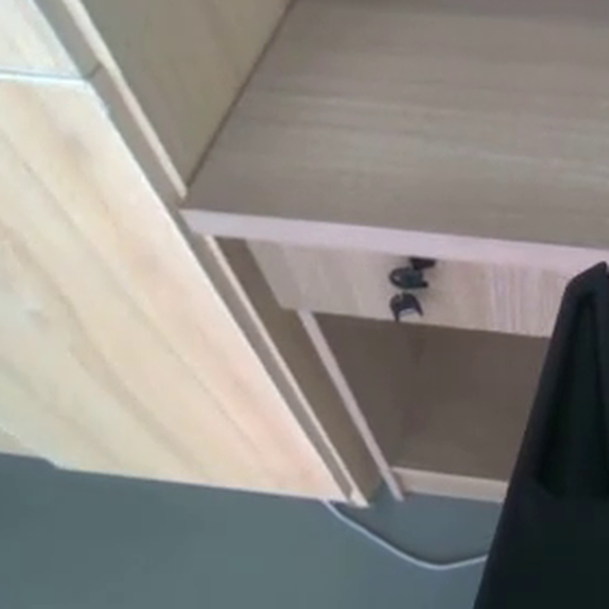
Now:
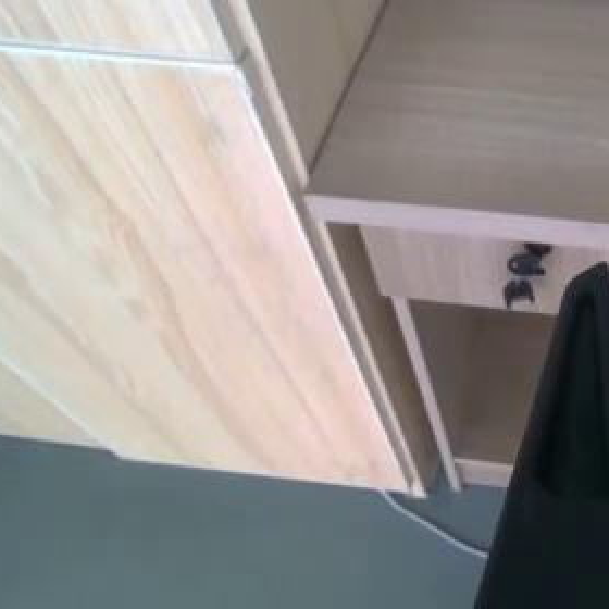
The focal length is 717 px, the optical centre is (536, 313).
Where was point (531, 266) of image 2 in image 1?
[415, 279]
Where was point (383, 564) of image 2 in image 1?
[323, 574]
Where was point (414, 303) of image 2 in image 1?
[319, 316]
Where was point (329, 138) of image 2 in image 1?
[212, 151]
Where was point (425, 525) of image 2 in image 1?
[368, 535]
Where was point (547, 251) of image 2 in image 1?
[429, 264]
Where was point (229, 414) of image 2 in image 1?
[154, 425]
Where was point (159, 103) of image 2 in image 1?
[19, 117]
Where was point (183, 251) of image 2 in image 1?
[75, 263]
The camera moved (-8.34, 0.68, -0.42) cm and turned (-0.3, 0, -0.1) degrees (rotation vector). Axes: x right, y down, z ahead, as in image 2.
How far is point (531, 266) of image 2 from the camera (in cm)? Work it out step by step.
Match in image 1: (415, 279)
Lens distortion: small
With the camera's turn undone = (415, 279) rotated by (0.3, 0, 0.1) degrees = (415, 275)
Disparity in x = 415 - 531 = -116 px
Pixels from centre = 415 - 536 = -121 px
Depth = (focal length · move right - pixels from centre · move ahead) / disparity = (717 · (-8.34) - (-121) · (-0.42)) / (-116) = (-5979.78 - 50.82) / (-116) = -6030.6 / (-116) = 52.0 cm
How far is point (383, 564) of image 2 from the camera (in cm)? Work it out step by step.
Match in image 1: (323, 574)
Lens distortion: small
With the camera's turn undone = (323, 574) rotated by (0.3, 0, 0.1) degrees = (323, 569)
Disparity in x = 323 - 383 = -60 px
Pixels from centre = 323 - 536 = -213 px
Depth = (focal length · move right - pixels from centre · move ahead) / disparity = (717 · (-8.34) - (-213) · (-0.42)) / (-60) = (-5979.78 - 89.46) / (-60) = -6069.24 / (-60) = 101.2 cm
